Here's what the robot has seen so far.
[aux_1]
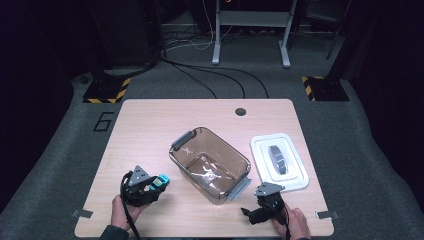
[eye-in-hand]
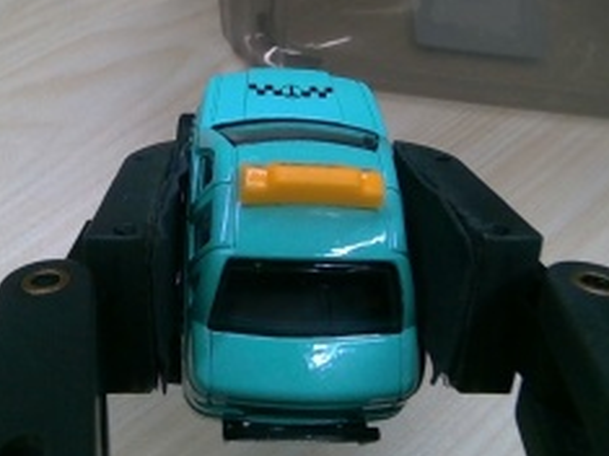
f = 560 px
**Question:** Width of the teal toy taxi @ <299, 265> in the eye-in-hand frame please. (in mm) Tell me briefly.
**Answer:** Something like 32 millimeters.

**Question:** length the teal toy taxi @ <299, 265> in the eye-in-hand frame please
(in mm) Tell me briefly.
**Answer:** About 61 millimeters.

